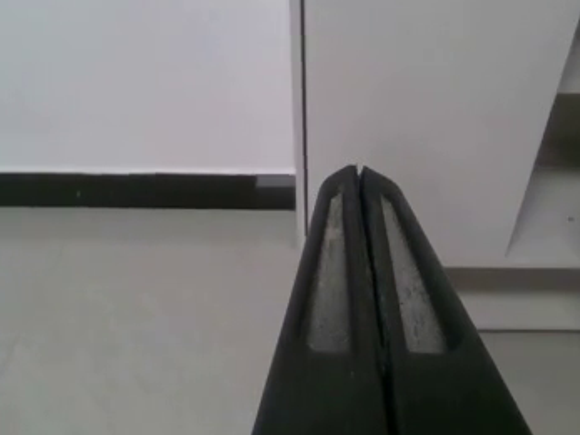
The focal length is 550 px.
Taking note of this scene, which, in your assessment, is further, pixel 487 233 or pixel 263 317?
pixel 263 317

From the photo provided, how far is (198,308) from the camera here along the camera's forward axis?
0.739 m

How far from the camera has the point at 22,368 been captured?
27.05 inches

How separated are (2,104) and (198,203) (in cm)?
30.3

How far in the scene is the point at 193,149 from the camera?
0.807m

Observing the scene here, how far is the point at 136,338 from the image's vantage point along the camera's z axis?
709mm

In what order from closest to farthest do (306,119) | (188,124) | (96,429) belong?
(306,119) < (96,429) < (188,124)

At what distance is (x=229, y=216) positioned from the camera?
0.851 metres

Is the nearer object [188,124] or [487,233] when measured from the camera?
[487,233]

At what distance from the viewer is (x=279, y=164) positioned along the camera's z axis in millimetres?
813

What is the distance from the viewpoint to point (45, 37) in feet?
2.341

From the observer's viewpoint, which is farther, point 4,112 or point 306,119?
point 4,112

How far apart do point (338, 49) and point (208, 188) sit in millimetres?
431

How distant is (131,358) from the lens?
0.690 m

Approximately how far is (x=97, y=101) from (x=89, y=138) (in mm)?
64

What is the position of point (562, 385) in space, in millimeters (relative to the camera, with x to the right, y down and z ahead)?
(333, 205, 653)

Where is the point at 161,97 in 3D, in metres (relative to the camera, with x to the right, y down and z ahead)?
(-0.177, -0.164, 0.758)

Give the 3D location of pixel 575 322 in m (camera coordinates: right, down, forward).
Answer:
(0.375, 0.138, 0.702)

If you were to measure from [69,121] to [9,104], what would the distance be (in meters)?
0.082

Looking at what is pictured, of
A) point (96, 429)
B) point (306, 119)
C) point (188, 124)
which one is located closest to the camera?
point (306, 119)

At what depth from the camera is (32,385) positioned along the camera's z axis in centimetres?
67.0

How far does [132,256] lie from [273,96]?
307mm

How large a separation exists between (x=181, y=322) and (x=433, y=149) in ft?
1.323
